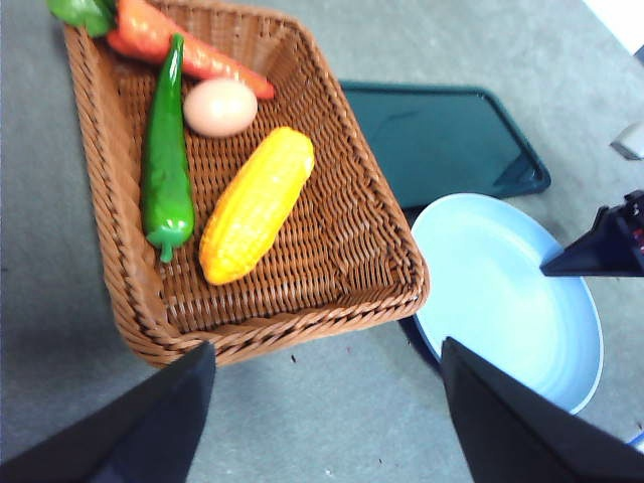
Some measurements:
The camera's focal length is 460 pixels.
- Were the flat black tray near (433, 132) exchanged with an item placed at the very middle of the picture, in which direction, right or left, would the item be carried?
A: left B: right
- B
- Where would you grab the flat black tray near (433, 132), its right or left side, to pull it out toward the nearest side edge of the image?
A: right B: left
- A
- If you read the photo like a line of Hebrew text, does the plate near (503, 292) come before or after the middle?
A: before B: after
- A
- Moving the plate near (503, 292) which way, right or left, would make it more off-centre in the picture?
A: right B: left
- A
